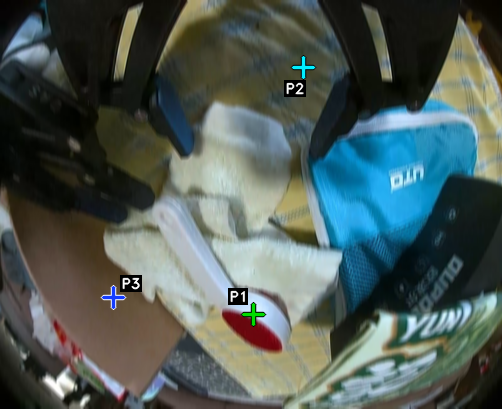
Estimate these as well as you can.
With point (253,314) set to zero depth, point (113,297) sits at 28 millimeters.
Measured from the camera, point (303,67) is 92 millimeters away.
